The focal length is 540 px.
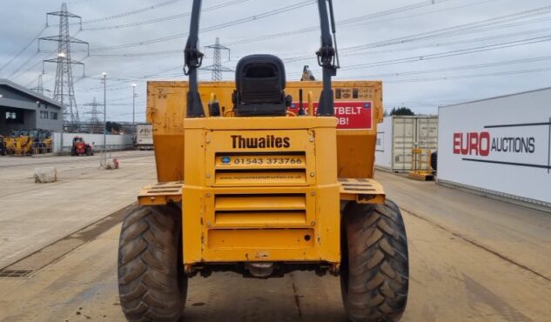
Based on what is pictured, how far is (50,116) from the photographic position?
75.2m

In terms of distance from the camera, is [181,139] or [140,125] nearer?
[181,139]

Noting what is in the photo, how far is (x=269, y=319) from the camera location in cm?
531

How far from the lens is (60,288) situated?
21.3ft

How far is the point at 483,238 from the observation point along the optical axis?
9.97 meters

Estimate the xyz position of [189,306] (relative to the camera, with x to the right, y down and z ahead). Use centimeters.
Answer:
(-93, 156, 573)

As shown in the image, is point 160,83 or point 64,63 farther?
point 64,63

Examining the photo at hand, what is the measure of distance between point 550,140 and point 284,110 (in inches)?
425

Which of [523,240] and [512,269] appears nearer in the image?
[512,269]

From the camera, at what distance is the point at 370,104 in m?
7.30

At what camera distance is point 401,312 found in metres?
4.74

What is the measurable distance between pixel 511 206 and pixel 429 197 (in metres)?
2.72

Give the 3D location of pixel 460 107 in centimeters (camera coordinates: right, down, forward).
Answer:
(653, -189, 1905)

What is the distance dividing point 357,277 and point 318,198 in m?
0.86

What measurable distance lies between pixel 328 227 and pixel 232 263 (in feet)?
2.80

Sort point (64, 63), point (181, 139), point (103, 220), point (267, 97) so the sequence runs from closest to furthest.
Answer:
1. point (267, 97)
2. point (181, 139)
3. point (103, 220)
4. point (64, 63)

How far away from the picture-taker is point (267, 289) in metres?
6.50

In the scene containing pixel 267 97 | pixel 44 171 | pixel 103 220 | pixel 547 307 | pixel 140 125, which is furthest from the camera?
pixel 140 125

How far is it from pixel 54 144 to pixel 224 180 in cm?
5812

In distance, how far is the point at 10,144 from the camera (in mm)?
52317

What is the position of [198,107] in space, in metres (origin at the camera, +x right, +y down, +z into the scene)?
(-0.72, -0.50, 5.02)

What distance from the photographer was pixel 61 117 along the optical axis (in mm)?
78840

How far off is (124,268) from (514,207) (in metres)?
12.6
